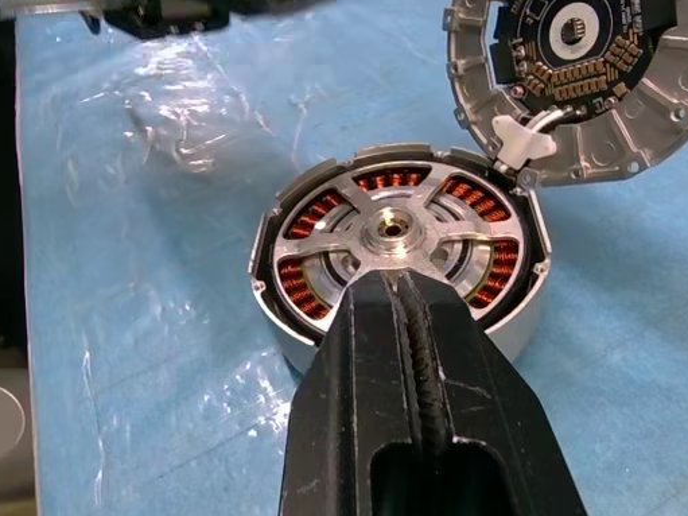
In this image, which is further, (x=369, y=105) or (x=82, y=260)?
(x=369, y=105)

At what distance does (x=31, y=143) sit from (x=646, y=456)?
351mm

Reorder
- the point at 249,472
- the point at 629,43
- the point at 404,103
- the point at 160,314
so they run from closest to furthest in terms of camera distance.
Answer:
1. the point at 629,43
2. the point at 249,472
3. the point at 160,314
4. the point at 404,103

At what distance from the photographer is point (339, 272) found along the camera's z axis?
0.538 feet

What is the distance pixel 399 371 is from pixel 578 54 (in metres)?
0.13

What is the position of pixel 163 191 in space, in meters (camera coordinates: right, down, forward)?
(-0.092, -0.034, 0.269)

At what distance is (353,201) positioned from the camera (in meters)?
0.18

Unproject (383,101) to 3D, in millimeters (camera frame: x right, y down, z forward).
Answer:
(22, -89, 300)

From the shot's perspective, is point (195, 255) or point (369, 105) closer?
point (195, 255)

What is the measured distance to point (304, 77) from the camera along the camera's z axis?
0.33m

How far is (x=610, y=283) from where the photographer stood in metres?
0.20

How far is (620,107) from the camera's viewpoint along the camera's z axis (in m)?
0.15

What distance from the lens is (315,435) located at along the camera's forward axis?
0.06m

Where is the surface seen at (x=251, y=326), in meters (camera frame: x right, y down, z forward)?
(-0.036, 0.027, 0.205)

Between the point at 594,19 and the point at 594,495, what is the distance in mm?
133

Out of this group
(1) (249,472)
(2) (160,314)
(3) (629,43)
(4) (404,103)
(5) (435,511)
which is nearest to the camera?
(5) (435,511)

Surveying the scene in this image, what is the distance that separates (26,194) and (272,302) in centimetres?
20.5

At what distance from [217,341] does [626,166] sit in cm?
14.9

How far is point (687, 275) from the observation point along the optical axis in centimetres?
19.4

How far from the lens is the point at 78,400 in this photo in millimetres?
193

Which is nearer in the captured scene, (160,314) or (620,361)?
(620,361)

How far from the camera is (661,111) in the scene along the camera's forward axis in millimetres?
137

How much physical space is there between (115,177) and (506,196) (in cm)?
21.1
